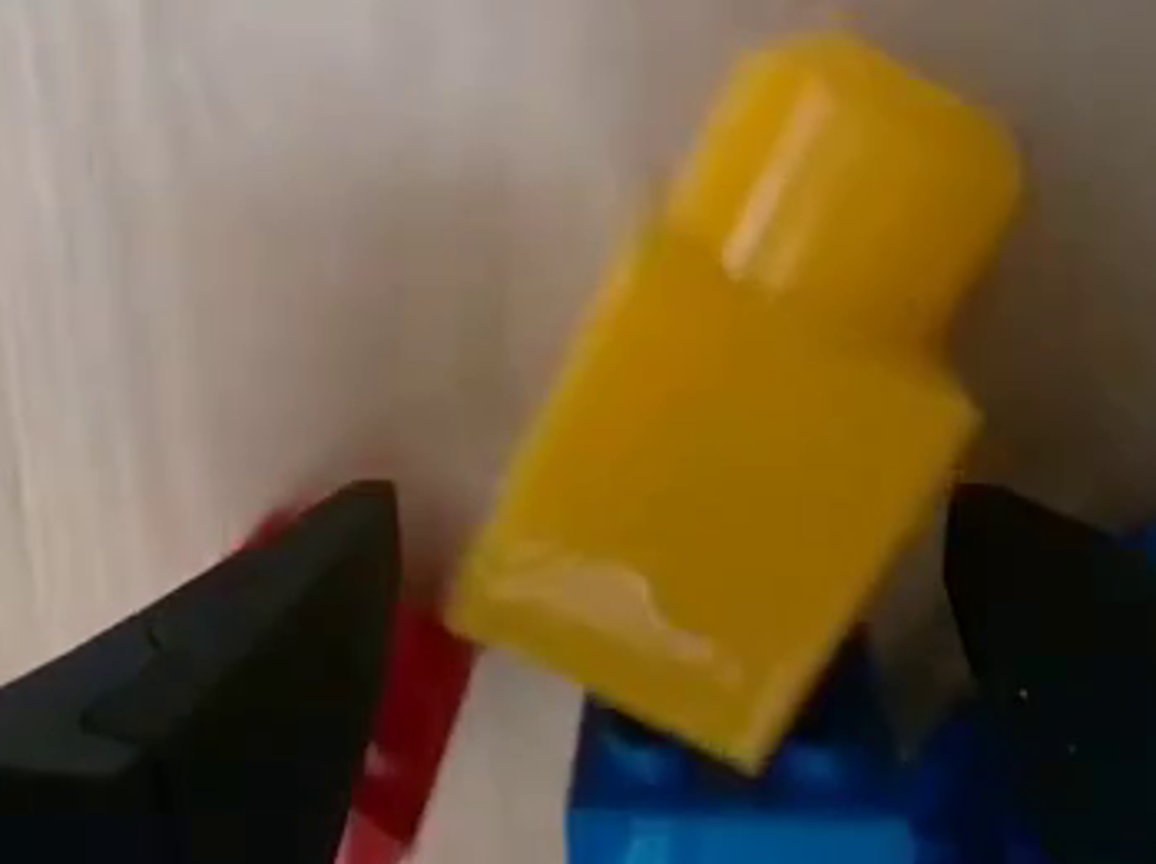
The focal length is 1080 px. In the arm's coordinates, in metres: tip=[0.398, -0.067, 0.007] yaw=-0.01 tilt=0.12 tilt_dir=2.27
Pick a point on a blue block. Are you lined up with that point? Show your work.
Blue block: at (713, 816)
Going straight down, the gripper lands at: (671, 547)
Offset right in the image ≈ 0.004 m
Offset up in the image ≈ -0.016 m
Image right, in the arm's axes = (cos(yaw), sin(yaw)) = (cos(-0.01), sin(-0.01)) = (1.000, -0.010)
Image up, in the arm's axes = (-sin(yaw), cos(yaw)) = (0.010, 1.000)
Move = offset right × image right + offset up × image up = 0.004 × (1.000, -0.010) + (-0.016) × (0.010, 1.000) = (0.004, -0.016) m
Target = tip + move = (0.398, -0.067) + (0.004, -0.016) = (0.402, -0.083) m
Distance to move = √(0.004² + (-0.016)²) = 0.016 m
Lined up (within 0.02 m)? 0.016 < 0.02, so yes
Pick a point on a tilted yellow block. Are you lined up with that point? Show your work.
Tilted yellow block: at (746, 432)
Going straight down, the gripper lands at: (671, 547)
Offset right in the image ≈ 0.006 m
Offset up in the image ≈ 0.019 m
Image right, in the arm's axes = (cos(yaw), sin(yaw)) = (cos(-0.01), sin(-0.01)) = (1.000, -0.010)
Image up, in the arm's axes = (-sin(yaw), cos(yaw)) = (0.010, 1.000)
Move = offset right × image right + offset up × image up = 0.006 × (1.000, -0.010) + 0.019 × (0.010, 1.000) = (0.006, 0.019) m
Target = tip + move = (0.398, -0.067) + (0.006, 0.019) = (0.404, -0.048) m
Distance to move = √(0.006² + 0.019²) = 0.01992 m
Lined up (within 0.02 m)? 0.01992 < 0.02, so yes
